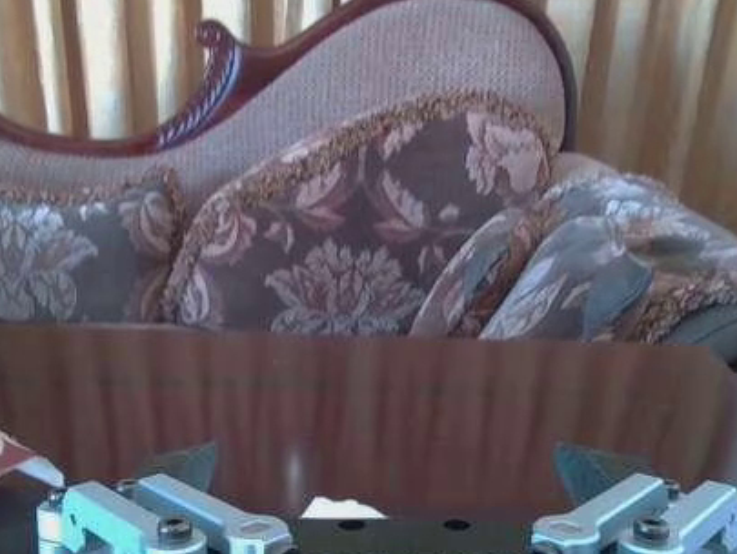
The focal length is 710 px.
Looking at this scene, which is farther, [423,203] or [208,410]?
[423,203]

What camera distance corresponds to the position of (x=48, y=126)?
2.103 m

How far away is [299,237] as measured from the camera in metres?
1.363

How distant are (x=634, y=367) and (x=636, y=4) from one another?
191.5cm

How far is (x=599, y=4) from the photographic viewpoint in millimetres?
2083

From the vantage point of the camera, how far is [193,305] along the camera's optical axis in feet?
4.498

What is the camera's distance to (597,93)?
2171 millimetres

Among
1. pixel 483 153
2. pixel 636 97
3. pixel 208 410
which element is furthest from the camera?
pixel 636 97

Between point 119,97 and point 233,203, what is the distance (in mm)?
920

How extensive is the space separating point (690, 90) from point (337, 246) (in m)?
1.375

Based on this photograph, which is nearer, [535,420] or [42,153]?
[535,420]

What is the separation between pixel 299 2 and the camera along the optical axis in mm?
2004

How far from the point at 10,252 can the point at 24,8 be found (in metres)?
0.991

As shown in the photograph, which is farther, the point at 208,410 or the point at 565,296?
the point at 565,296

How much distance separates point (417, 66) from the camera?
4.951 ft

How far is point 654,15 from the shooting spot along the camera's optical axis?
6.920 ft

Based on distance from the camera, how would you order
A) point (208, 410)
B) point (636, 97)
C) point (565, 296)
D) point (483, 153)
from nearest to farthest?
1. point (208, 410)
2. point (565, 296)
3. point (483, 153)
4. point (636, 97)

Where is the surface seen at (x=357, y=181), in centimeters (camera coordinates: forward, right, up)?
(136.6, -2.1, 18.2)

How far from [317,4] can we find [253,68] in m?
0.536

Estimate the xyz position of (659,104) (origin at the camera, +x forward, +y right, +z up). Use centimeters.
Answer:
(219.2, 88.5, 52.4)

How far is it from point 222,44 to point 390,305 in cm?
69.0

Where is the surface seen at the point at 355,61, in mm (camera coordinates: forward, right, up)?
(1529, -28, 460)

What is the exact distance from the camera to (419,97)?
1.383 m
